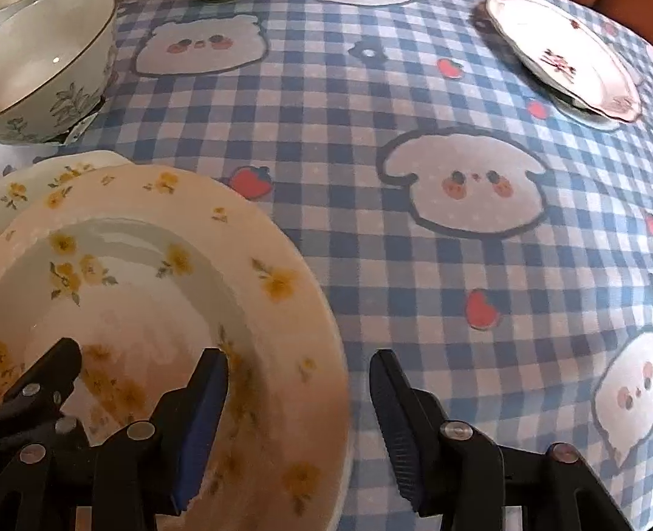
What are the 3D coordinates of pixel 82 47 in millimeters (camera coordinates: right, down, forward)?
(-157, -145, 176)

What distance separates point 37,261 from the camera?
5.13 inches

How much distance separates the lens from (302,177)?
205 mm

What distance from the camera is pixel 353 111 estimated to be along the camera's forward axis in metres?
0.226

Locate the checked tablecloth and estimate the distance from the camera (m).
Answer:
(421, 274), 0.193 m

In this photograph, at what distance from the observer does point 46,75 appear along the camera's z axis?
0.583 ft

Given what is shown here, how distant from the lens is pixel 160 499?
0.058 m

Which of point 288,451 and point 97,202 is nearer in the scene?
point 288,451

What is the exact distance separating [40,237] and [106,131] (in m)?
0.110

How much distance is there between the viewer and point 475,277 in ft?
0.645

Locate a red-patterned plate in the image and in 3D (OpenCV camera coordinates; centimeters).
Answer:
(567, 55), at (25.3, -21.3, 28.1)

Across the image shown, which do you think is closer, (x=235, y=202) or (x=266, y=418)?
(x=266, y=418)

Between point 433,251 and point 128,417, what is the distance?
0.170 meters

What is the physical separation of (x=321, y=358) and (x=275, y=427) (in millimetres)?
26

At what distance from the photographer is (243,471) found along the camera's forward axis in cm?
10.9

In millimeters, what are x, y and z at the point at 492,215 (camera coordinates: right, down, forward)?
(102, -30, 211)

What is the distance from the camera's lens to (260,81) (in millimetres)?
228

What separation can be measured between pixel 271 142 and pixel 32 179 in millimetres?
141

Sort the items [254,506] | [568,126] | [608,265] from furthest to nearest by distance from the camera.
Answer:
[568,126]
[608,265]
[254,506]
